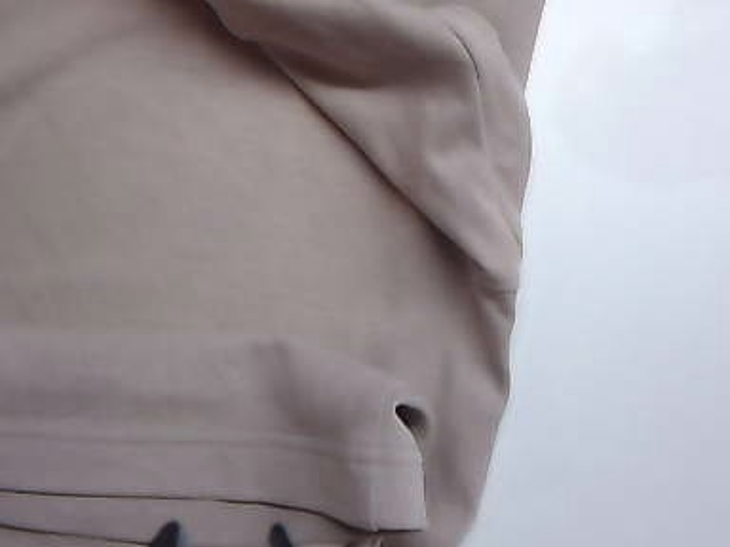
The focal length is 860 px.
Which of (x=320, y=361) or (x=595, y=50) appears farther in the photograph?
(x=595, y=50)

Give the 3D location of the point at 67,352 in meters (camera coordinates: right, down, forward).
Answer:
(-0.111, 0.030, 0.319)

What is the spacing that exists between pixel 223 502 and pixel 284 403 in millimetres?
43

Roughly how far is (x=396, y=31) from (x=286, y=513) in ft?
0.575

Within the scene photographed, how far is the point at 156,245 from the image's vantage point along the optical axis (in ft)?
1.102

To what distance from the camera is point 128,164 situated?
13.24 inches

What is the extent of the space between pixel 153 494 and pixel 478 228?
0.154 meters

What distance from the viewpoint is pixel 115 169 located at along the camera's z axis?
0.336 m

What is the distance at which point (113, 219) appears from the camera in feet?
1.100

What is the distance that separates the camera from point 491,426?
13.28 inches

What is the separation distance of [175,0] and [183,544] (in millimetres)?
210

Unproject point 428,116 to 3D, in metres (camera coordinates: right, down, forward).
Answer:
(0.024, -0.058, 0.318)

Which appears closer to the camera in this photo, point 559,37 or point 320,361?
point 320,361

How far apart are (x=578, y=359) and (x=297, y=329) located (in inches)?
4.25

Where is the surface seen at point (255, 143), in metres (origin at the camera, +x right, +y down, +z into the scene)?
(-0.043, -0.052, 0.339)

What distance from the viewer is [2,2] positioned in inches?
13.23

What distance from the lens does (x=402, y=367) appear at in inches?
13.29

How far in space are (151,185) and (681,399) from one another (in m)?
0.219

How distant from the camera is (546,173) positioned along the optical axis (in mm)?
344

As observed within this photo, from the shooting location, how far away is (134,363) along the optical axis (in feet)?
1.064
